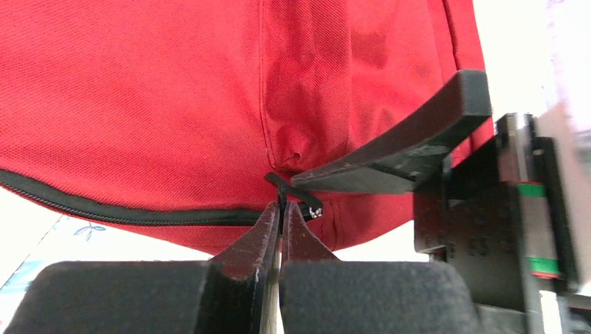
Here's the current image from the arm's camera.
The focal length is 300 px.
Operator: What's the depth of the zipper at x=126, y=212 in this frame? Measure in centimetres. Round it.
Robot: Somewhere near 16 cm.
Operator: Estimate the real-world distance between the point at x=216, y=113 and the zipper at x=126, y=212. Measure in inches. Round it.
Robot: Best guess: 3 in.
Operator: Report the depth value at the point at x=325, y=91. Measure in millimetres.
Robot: It's 186 mm away.
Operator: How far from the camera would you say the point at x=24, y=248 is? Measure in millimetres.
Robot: The depth is 175 mm.
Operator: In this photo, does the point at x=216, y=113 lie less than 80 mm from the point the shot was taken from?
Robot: No
